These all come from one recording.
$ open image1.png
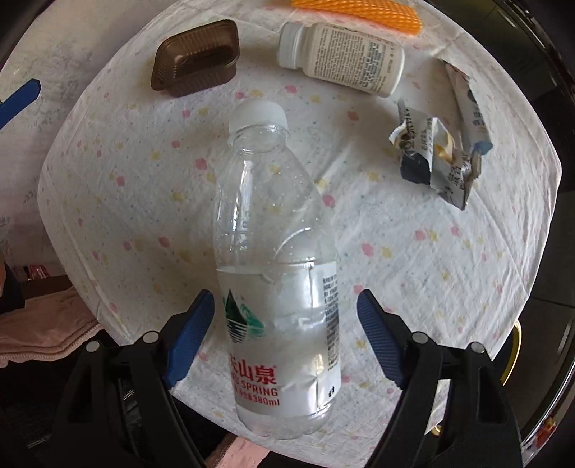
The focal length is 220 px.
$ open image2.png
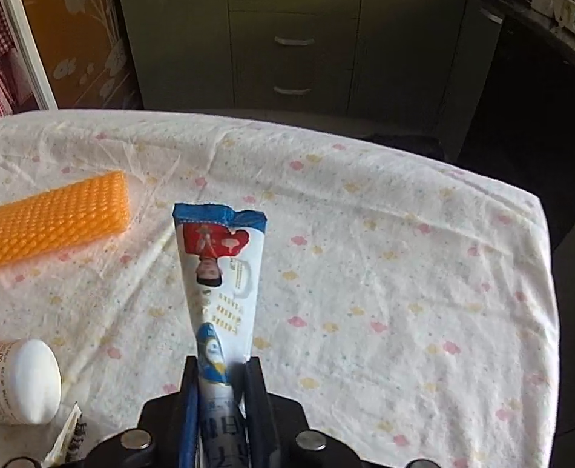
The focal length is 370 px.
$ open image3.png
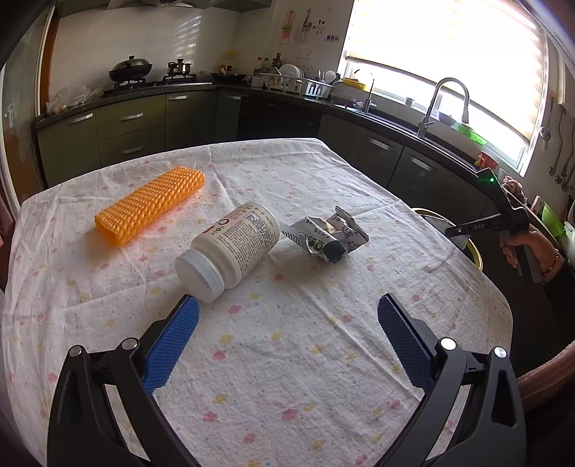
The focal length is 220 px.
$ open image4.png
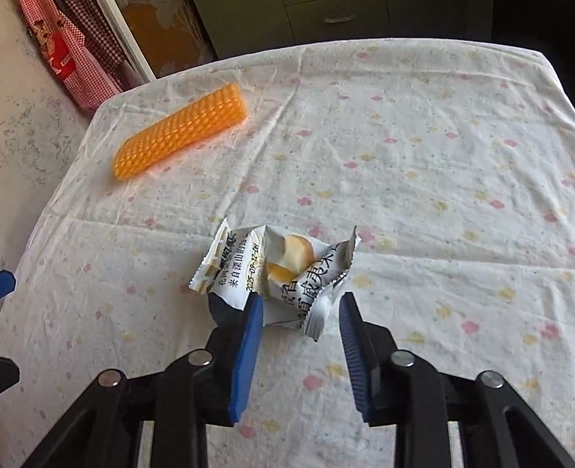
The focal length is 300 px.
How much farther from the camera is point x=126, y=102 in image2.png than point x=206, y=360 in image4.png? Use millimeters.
1280 mm
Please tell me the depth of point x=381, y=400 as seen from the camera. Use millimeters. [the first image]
139 mm
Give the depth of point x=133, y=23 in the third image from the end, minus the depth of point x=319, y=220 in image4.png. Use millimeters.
991 mm
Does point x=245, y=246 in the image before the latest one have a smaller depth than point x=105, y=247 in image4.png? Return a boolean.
true
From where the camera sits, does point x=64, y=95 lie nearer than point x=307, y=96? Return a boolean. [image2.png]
true
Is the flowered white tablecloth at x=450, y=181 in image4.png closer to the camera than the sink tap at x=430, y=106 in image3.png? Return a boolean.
true
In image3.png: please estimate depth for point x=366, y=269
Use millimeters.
215 mm
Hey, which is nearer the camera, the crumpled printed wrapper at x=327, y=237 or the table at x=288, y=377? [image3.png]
the table
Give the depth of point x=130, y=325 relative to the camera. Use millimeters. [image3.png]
123 mm
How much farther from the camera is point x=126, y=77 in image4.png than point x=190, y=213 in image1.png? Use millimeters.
704 mm
